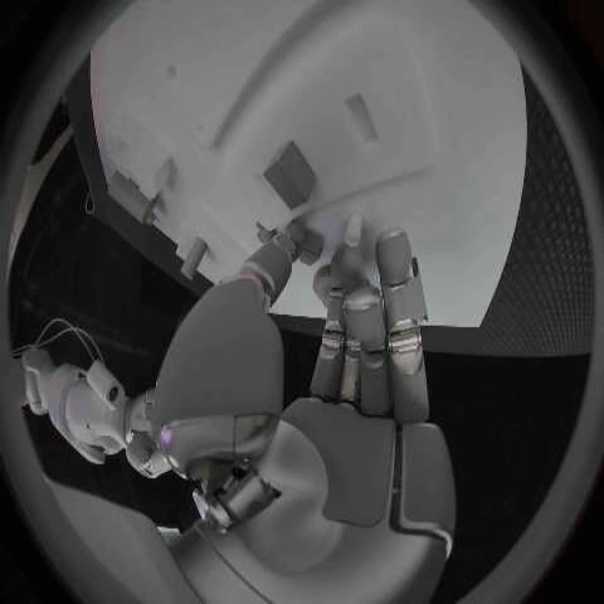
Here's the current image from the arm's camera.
Between the spot at column 191, row 181 and the spot at column 213, row 219, which is at greater depth?
The spot at column 213, row 219
Who's farther from the camera here, the spot at column 370, row 262 or the spot at column 316, row 318?
The spot at column 316, row 318
How far off is the spot at column 238, row 234 from the spot at column 316, row 318?
0.178 m
What's the range from the camera to the spot at column 272, row 171?
0.067 m
